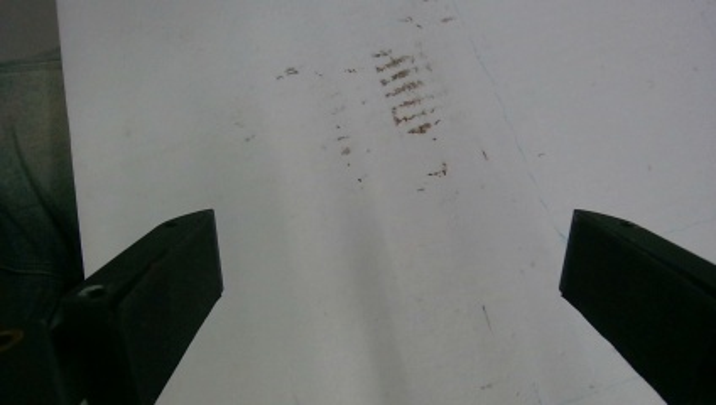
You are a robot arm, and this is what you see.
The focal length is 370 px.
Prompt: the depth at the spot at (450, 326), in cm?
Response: approx. 22.5cm

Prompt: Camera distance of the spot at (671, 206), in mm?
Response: approx. 244mm

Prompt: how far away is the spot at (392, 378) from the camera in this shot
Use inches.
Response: approx. 8.6in

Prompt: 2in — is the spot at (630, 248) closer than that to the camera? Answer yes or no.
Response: no

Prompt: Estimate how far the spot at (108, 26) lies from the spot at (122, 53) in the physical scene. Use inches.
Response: approx. 1.1in

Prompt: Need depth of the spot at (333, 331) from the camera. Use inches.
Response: approx. 8.8in

